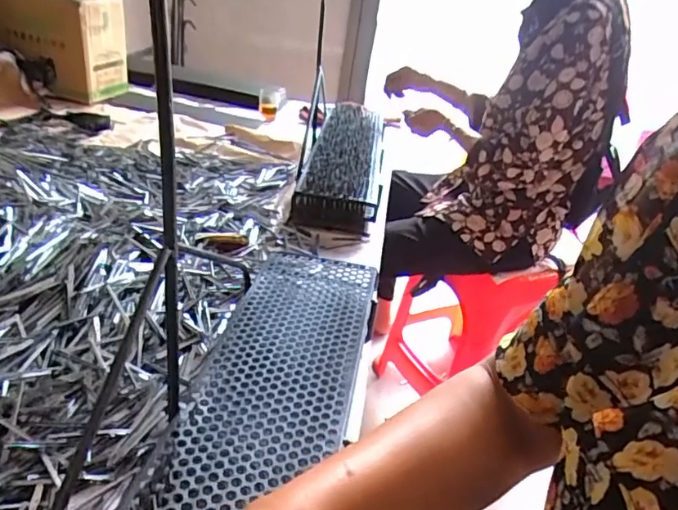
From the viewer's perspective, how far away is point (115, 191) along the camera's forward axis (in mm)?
918

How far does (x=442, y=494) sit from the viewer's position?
34.9cm

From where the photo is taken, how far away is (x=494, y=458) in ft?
1.24

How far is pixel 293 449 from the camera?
0.43m

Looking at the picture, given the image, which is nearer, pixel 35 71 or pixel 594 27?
pixel 594 27

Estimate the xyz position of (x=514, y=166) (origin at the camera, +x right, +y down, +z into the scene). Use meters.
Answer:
(0.343, -0.173, 1.046)

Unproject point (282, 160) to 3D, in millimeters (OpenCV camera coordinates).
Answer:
(-129, -214, 1216)

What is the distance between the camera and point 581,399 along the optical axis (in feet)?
0.94

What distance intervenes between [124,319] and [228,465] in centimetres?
25.5

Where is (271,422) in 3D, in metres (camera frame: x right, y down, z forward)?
(-0.057, 0.142, 0.453)

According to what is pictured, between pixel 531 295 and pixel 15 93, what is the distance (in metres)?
1.33

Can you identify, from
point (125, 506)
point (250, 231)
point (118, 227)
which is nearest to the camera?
point (125, 506)

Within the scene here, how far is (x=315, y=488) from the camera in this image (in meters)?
0.30

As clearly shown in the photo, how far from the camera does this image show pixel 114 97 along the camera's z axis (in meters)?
1.45

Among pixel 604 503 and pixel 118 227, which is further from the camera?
pixel 118 227

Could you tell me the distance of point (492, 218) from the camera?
3.817ft

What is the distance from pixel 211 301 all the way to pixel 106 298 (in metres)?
0.13

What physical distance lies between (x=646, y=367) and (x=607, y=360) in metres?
0.02

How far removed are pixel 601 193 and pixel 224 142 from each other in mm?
864

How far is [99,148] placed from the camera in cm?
111.3

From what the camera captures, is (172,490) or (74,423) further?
(74,423)

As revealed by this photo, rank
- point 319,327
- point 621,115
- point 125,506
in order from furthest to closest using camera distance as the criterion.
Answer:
1. point 621,115
2. point 319,327
3. point 125,506

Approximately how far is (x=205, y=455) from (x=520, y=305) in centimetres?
96.5
